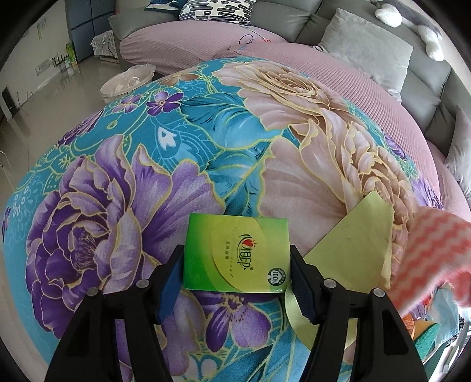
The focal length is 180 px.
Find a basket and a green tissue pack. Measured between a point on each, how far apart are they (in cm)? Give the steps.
Basket: pixel (129, 81), depth ≈ 54.8 cm
Green tissue pack: pixel (235, 253), depth ≈ 10.4 cm
Difference across the image ≈ 71.1 cm
Depth difference = 54.8 − 10.4 = 44.4 cm
Distance = √(difference across the image² + depth difference²) = √(71.1² + 44.4²) = 83.8 cm
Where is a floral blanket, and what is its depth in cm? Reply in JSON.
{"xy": [147, 141], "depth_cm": 14.7}
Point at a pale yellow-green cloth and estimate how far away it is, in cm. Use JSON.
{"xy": [353, 244], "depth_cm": 13.2}
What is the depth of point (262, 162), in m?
0.15
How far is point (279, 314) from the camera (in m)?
0.10
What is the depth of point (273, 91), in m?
0.20
